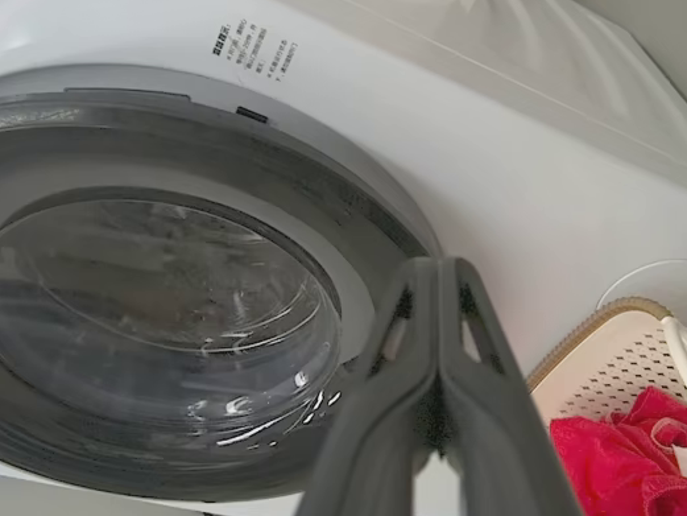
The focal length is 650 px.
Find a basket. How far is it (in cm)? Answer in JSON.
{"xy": [630, 349], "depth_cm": 53.7}
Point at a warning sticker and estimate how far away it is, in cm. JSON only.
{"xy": [261, 52], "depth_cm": 39.4}
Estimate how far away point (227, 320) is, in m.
0.588
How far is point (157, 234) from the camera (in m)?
0.497
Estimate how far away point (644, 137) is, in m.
0.517
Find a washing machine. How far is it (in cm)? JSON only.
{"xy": [91, 85], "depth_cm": 37.4}
